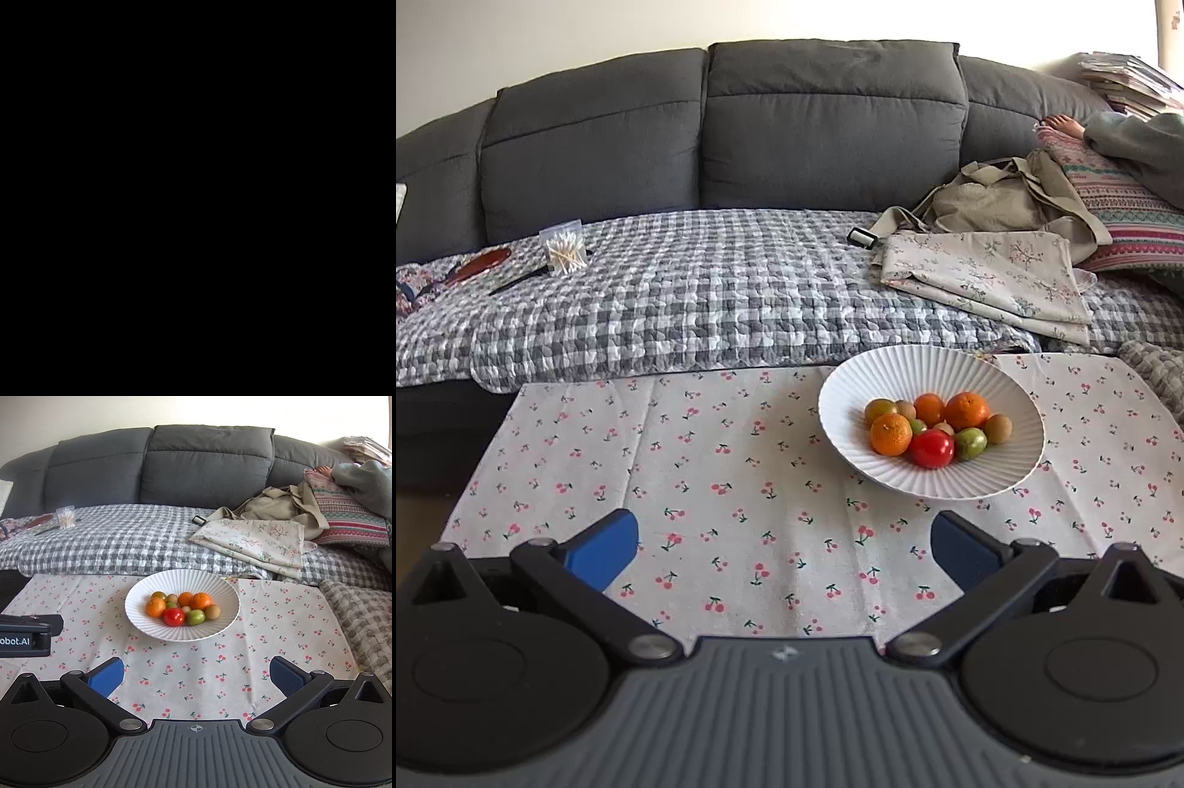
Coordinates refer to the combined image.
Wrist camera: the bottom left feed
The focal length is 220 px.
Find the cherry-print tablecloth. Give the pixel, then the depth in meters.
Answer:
(272, 619), 0.431 meters

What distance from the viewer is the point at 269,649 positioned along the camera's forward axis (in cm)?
37.0

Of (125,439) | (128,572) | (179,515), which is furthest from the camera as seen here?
(125,439)

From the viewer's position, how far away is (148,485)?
0.95 m

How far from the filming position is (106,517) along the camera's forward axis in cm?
79.8

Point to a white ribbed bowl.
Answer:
(142, 592)

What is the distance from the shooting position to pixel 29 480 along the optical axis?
92.1 cm

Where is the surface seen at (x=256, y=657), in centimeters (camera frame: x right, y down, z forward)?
(10.2, 10.9, 35.7)

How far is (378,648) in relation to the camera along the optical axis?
11.60 inches

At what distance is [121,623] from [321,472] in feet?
3.45

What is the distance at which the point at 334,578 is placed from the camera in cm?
53.4

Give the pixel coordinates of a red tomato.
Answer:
(174,616)

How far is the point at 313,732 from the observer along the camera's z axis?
0.05 m

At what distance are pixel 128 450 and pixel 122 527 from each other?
563 mm

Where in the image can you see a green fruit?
(196, 617)

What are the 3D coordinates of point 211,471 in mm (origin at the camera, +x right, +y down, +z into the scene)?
(65, -525, 875)

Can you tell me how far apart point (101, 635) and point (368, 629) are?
1.660ft

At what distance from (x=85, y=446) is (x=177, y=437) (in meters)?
0.51

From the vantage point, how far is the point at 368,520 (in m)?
0.53

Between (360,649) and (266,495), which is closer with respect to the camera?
(360,649)

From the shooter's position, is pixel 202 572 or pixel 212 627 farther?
pixel 202 572
